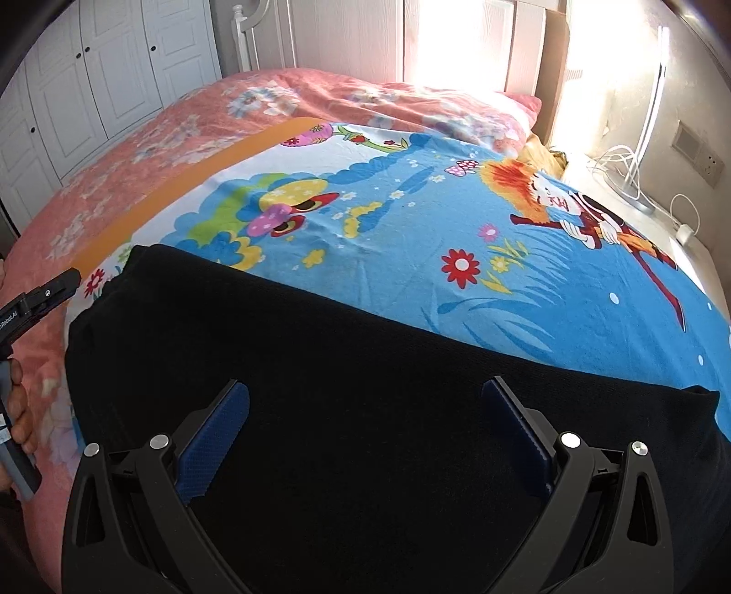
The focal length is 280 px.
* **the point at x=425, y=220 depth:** 25.4 centimeters
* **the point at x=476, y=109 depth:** 42.2 centimeters
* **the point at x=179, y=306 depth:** 18.1 centimeters
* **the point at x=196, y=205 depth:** 30.9 centimeters
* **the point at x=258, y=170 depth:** 35.0 centimeters
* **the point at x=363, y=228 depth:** 25.9 centimeters
